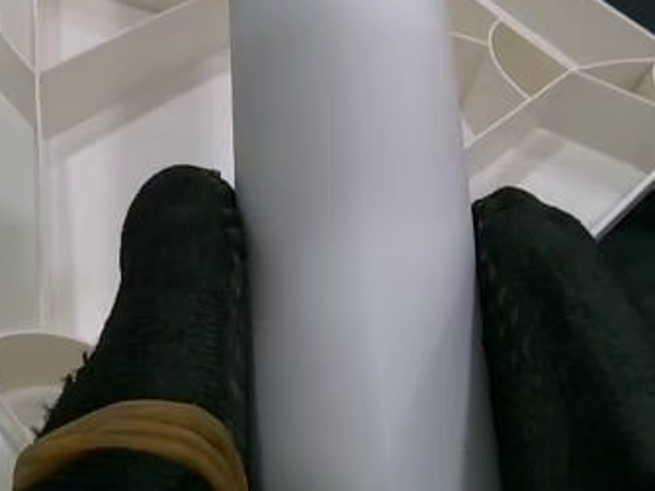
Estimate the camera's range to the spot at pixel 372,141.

8.4 centimeters

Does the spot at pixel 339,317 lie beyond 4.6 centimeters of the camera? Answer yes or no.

yes

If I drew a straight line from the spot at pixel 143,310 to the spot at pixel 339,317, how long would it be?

1.9 centimeters

